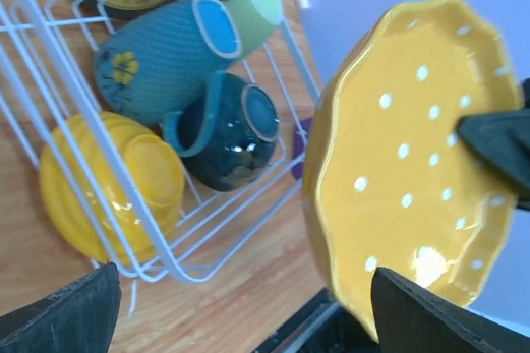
Q: How far ahead along the tool axis is the dark teal mug at pixel <232, 144> from the TCP?
A: 22.5 centimeters.
Q: The dark teal mug at pixel <232, 144> is to the right of the end effector, true?
A: Nope.
Q: How far in front of the end effector tip, along its axis, is the blue mug at pixel <161, 58>?
A: 21.7 centimeters.
